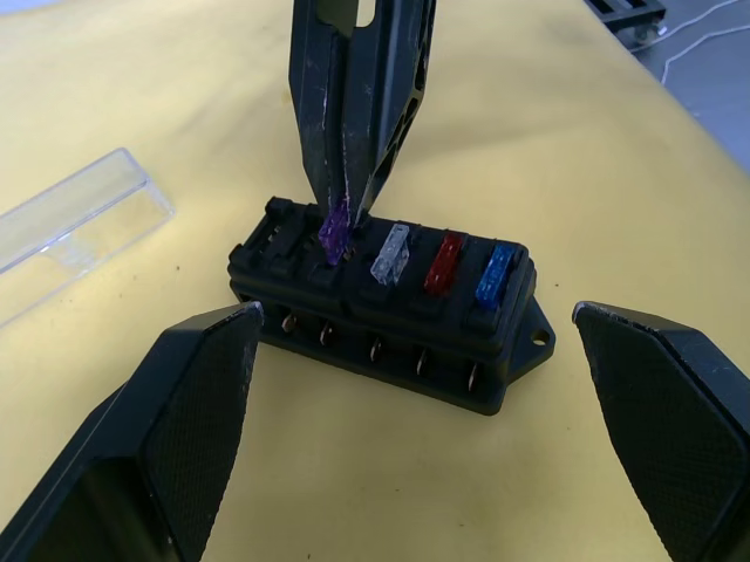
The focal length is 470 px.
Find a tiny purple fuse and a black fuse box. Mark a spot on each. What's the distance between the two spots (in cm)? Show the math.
Tiny purple fuse: pixel (334, 231), depth ≈ 13.5 cm
Black fuse box: pixel (454, 351), depth ≈ 12.8 cm
Offset across the image ≈ 4.8 cm
Depth offset = 13.5 - 12.8 = 0.7 cm
Distance = √(offset across the image² + depth offset²) = √(4.8² + 0.7²) = 4.9 cm
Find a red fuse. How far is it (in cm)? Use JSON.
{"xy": [438, 280], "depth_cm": 13.1}
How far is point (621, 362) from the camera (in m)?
0.085
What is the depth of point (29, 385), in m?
0.168
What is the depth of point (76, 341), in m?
0.177
